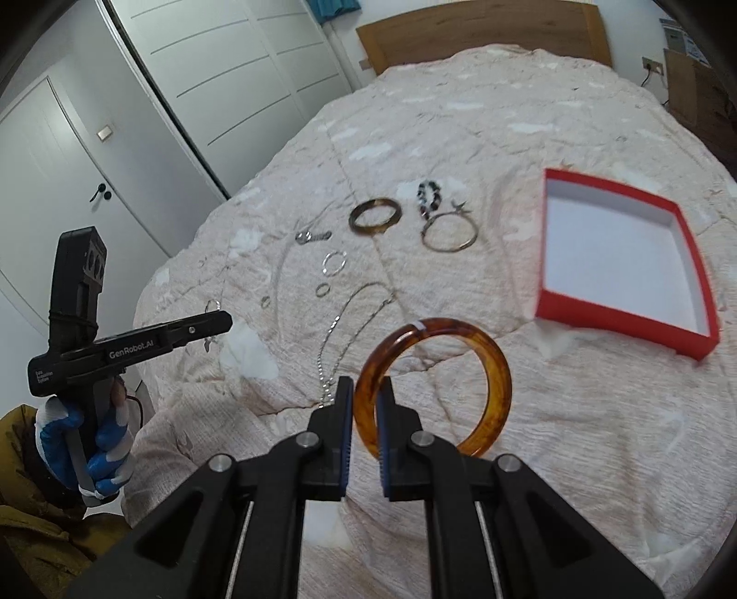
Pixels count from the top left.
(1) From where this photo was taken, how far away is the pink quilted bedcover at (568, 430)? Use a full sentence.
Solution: From where the picture was taken, the pink quilted bedcover at (568, 430) is about 5.9 inches away.
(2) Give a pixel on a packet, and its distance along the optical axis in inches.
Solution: I don't see the packet anywhere in the frame.
